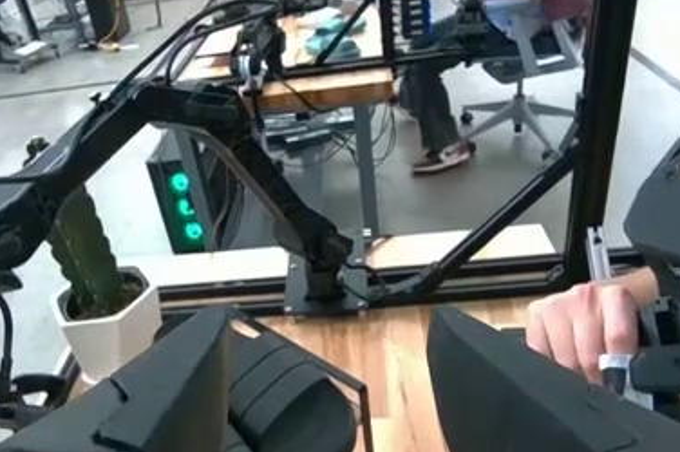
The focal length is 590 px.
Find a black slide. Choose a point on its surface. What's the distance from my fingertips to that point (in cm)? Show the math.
Where the fingertips would meet: at (341, 337), depth ≈ 11.0 cm
Black slide: at (290, 409), depth ≈ 50.2 cm
Ahead = object depth - fingertip depth = 50.2 - 11.0 = 39.2 cm
Right of the fingertips ≈ -0.8 cm
Down from the fingertips ≈ 13.1 cm
Total distance = sqrt(ahead^2 + right^2 + down^2) = sqrt(39.2^2 + (-0.8)^2 + 13.1^2) = 41.3 cm
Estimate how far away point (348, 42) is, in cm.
205.2
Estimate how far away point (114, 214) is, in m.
3.190
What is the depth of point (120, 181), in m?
3.547
